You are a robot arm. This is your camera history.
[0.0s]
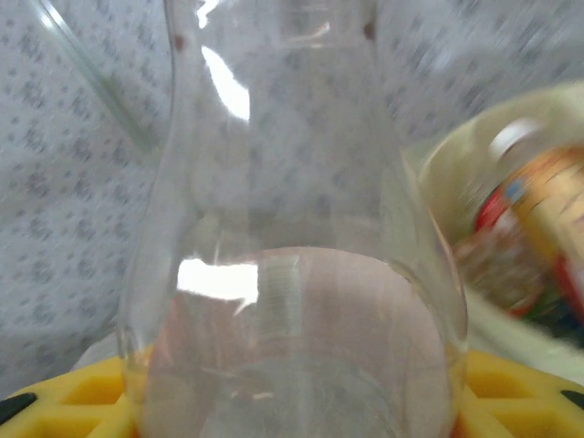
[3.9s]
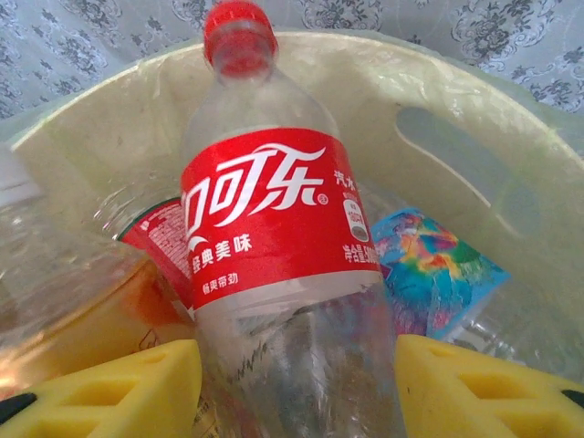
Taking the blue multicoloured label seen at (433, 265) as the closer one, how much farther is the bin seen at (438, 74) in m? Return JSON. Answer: {"answer_m": 0.022}
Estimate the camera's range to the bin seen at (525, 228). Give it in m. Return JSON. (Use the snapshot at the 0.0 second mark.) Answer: {"answer_m": 0.239}
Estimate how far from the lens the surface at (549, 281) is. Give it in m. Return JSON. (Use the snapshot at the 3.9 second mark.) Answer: {"answer_m": 0.140}
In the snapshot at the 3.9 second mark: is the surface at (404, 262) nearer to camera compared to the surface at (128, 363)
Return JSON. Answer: {"answer": false}
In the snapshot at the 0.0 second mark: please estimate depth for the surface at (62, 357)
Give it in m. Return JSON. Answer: {"answer_m": 0.753}
